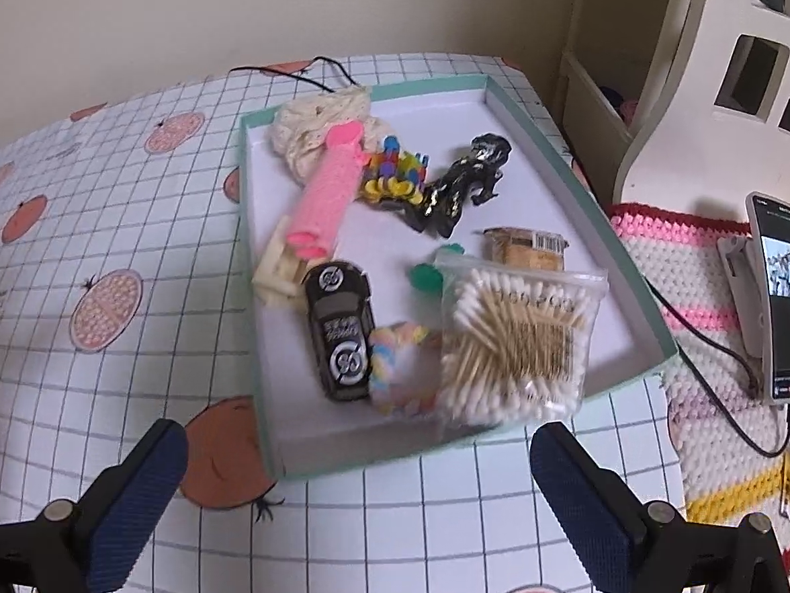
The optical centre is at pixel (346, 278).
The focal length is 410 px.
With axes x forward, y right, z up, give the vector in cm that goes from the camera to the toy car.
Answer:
(20.4, -1.0, 0.7)
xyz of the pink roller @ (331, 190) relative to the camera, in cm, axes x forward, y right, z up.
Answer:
(22.8, -1.3, 6.2)
